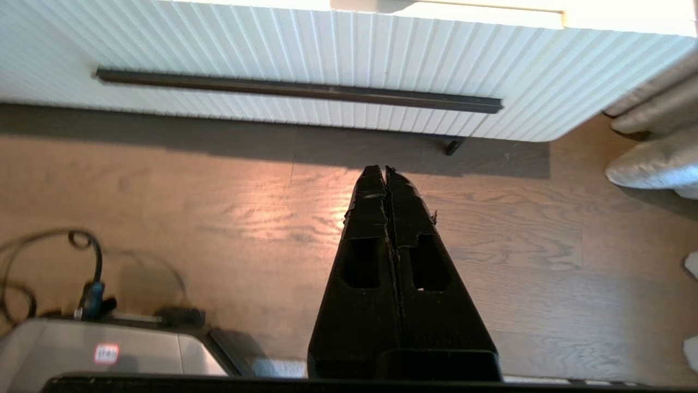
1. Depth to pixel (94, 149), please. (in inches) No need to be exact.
31 in
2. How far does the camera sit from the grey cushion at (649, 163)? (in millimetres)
666 mm
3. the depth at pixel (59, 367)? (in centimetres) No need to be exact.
46 cm
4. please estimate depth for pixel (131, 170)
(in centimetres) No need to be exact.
78 cm
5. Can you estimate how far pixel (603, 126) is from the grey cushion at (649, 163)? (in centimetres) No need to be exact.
15 cm
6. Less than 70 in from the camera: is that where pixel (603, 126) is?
yes
